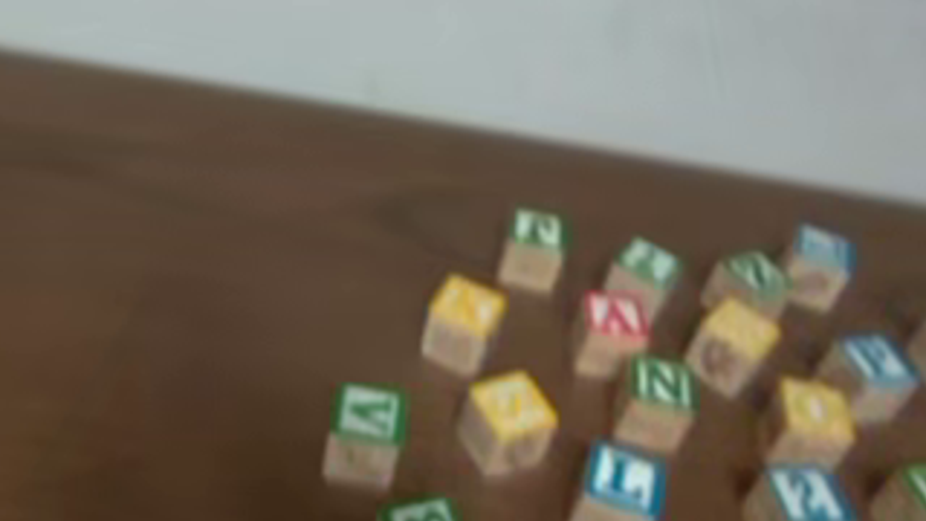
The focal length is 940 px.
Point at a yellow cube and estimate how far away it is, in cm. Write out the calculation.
Pixel: (467, 308)
Opposite edges: (445, 365), (477, 284)
Apparent size = sqrt((477 - 445)^2 + (365 - 284)^2) = 87 px
Real size: about 4.2 cm
Distance from the camera = focal length * real size / apparent size = 940 * 4.2 / 87 = 45.4 cm
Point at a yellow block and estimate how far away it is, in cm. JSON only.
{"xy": [507, 397], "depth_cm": 41.3}
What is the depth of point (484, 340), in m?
0.44
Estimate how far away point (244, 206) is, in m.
0.54
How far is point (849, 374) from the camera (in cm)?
45.4
